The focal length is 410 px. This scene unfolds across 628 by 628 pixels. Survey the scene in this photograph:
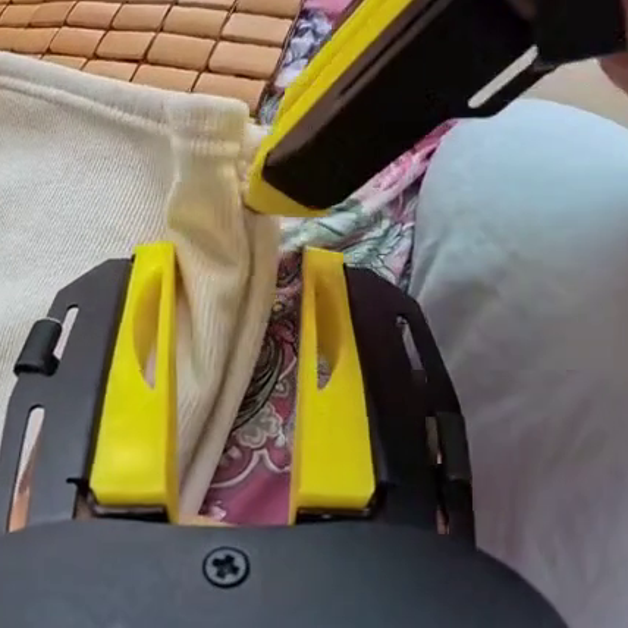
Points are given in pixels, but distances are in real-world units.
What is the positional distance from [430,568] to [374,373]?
0.139 feet

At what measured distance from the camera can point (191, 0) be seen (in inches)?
9.14

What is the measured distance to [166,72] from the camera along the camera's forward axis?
22.5 centimetres

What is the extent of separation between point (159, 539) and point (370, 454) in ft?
0.130

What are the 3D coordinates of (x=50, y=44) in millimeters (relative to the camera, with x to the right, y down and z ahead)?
(-201, -206, 231)

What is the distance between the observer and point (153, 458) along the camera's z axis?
6.8cm

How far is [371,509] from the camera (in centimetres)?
7.0

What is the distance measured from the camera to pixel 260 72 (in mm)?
225

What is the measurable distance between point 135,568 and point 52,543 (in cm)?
1.3

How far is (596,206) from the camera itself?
0.549 ft

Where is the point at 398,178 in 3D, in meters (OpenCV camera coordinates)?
(0.051, -0.078, 0.234)

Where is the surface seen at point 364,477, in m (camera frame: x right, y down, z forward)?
(0.010, 0.029, 0.072)

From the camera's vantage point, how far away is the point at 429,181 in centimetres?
22.3

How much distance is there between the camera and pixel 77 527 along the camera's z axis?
0.050m

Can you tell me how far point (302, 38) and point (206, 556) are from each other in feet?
0.909

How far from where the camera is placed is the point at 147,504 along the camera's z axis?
63 millimetres

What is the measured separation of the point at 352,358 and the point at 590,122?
0.207 metres

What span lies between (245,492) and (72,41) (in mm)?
332

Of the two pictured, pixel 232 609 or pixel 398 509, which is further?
pixel 398 509
